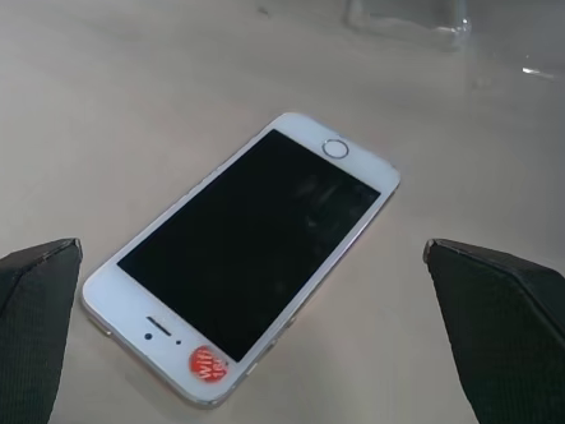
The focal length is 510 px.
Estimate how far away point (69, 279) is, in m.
0.10
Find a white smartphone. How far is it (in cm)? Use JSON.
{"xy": [202, 293], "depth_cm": 15.3}
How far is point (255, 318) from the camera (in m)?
0.15
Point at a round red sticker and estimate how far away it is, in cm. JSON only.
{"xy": [208, 367], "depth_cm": 13.9}
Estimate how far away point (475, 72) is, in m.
0.23
